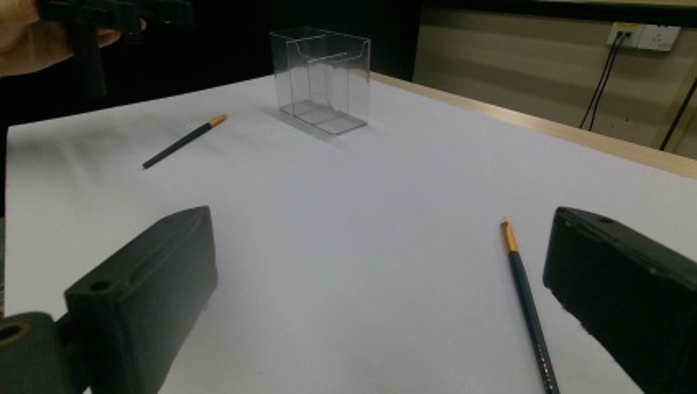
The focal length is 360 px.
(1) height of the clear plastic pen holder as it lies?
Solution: ~0.10m.
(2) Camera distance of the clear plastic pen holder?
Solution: ~0.39m.
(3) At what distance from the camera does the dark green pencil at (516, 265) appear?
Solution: ~0.23m.
